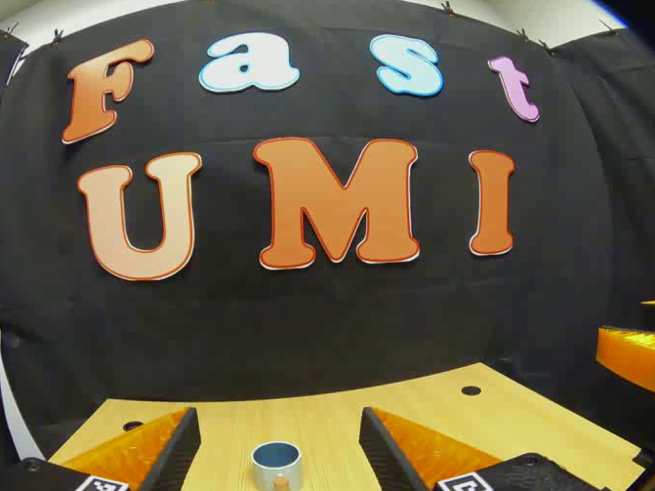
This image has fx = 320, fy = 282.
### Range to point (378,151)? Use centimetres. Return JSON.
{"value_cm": 71.0}

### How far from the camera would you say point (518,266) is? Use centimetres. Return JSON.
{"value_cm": 80.1}

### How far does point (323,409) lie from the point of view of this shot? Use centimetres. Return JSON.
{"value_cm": 62.5}

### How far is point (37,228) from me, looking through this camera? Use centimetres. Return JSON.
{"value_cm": 54.4}

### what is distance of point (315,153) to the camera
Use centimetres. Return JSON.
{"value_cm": 68.5}

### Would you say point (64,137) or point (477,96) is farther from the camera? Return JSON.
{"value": "point (477,96)"}

